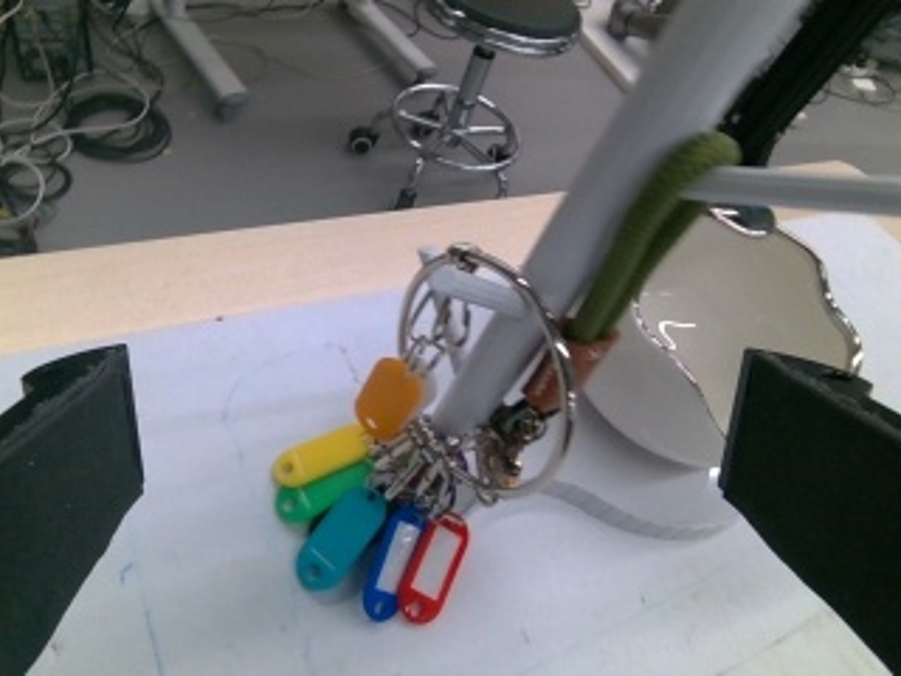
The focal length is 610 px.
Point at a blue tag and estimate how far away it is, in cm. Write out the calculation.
Location: (333, 547)
Edges: (305, 586), (375, 492)
Apparent size = sqrt((375 - 305)^2 + (586 - 492)^2) = 117 px
True size: about 4.8 cm
Depth = focal length * true size / apparent size = 610 * 4.8 / 117 = 25.0 cm
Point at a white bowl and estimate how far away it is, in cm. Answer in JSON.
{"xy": [736, 294], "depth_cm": 32.4}
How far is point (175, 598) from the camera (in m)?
0.24
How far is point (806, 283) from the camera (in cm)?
30.8
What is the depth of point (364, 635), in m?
0.25
